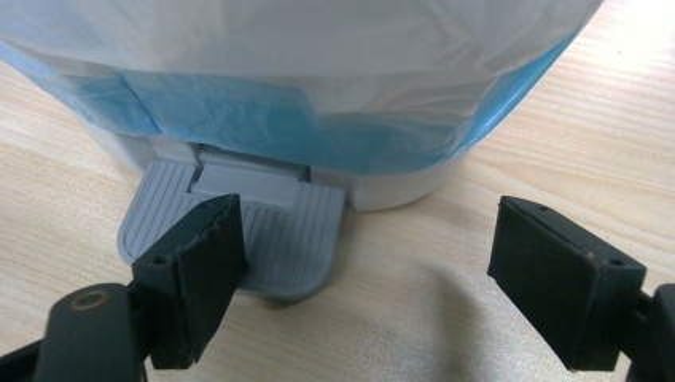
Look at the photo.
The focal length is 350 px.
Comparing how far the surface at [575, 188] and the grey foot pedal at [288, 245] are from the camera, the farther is the surface at [575, 188].
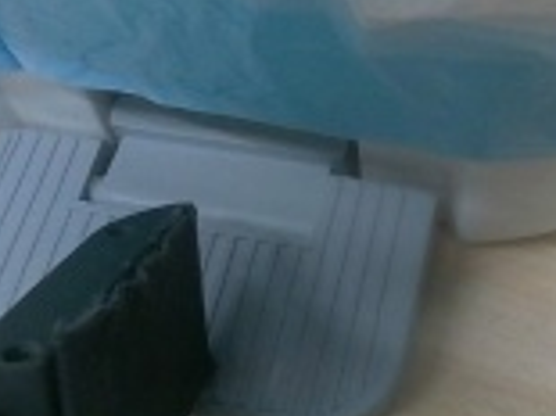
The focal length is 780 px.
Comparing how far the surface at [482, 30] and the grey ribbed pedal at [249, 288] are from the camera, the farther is the grey ribbed pedal at [249, 288].
